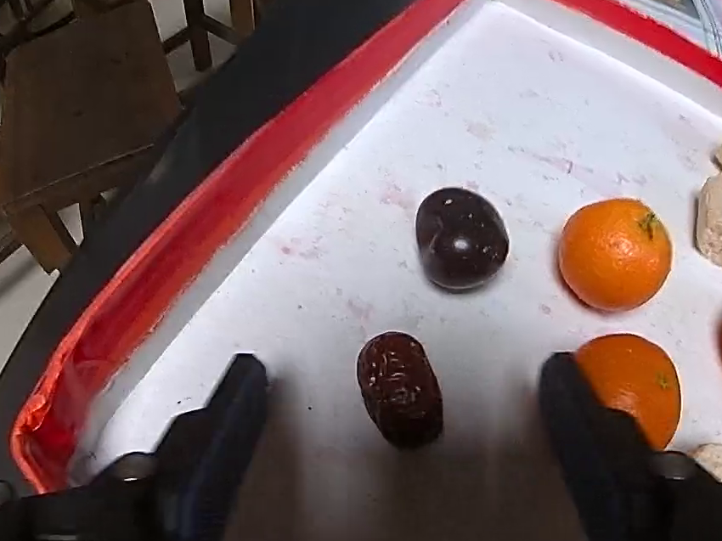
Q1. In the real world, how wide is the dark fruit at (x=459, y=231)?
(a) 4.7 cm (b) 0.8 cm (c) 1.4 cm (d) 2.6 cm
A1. d

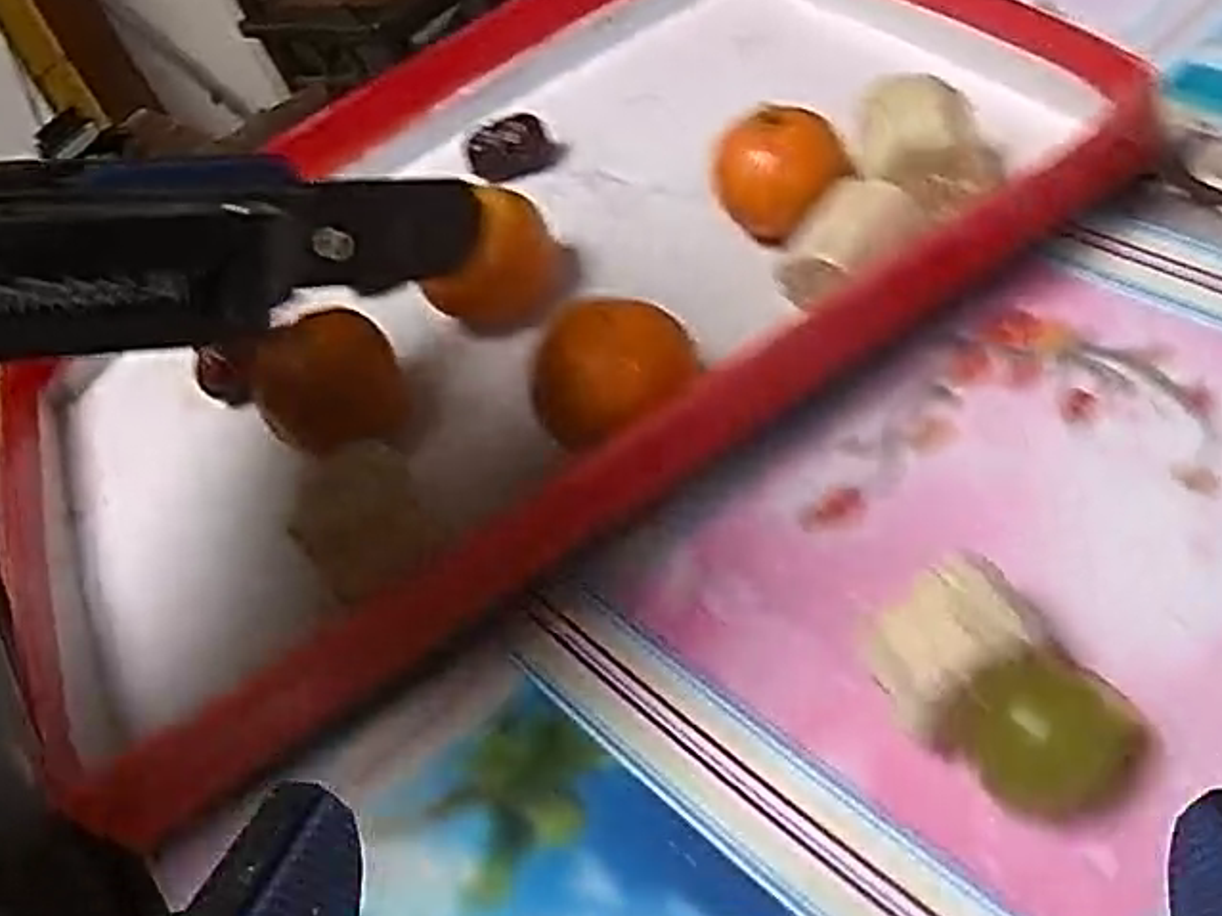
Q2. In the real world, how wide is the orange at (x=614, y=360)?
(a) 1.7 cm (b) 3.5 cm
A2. b

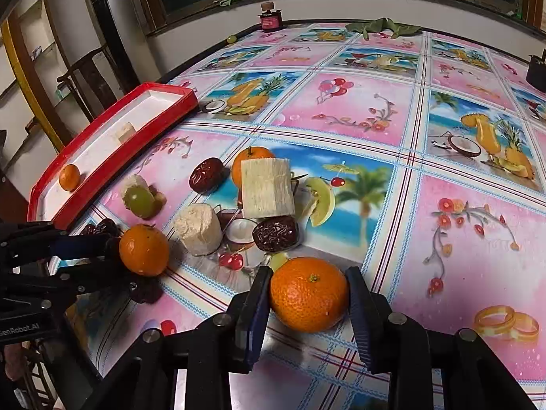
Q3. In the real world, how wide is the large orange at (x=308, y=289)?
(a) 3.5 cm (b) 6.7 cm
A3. a

